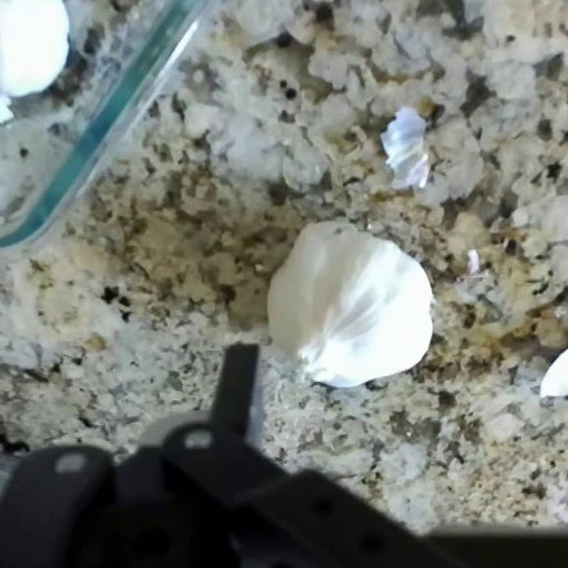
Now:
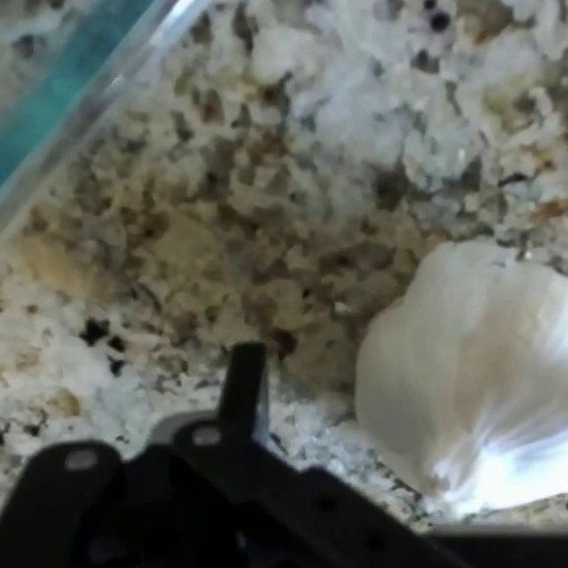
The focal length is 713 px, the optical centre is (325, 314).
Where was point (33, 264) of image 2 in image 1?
[69, 254]
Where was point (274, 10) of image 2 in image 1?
[194, 95]
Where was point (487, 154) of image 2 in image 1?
[333, 167]
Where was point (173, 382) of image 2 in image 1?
[162, 323]
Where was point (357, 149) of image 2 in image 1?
[254, 170]
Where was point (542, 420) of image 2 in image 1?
[363, 323]
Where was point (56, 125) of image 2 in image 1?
[75, 171]
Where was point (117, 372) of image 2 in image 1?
[126, 320]
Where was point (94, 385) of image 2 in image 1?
[113, 329]
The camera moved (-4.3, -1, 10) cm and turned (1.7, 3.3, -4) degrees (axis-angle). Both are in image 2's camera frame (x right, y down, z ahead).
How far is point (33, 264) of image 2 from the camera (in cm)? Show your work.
Match in image 1: (69, 254)
Lens distortion: small
With the camera's turn undone = (69, 254) rotated by (-1.7, -3.3, 4) degrees = (27, 255)
Parallax in y = 255 − 264 = -9 px, too small to triangulate
Depth by eye ≈ 16.8 cm
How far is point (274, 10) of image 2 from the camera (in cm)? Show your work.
Match in image 1: (194, 95)
Lens distortion: small
With the camera's turn undone = (194, 95) rotated by (-1.7, -3.3, 4) degrees = (167, 106)
Parallax in x = 167 − 274 = -107 px
Pixels from centre = 167 − 325 = -158 px
Depth = (focal length × move right − pixels from centre × move ahead) ÷ parallax = (713 × (-4.3) − (-158) × 10) ÷ (-107) = (-3065.9 − (-1580)) ÷ (-107) = -1485.9 ÷ (-107) = 13.9 cm
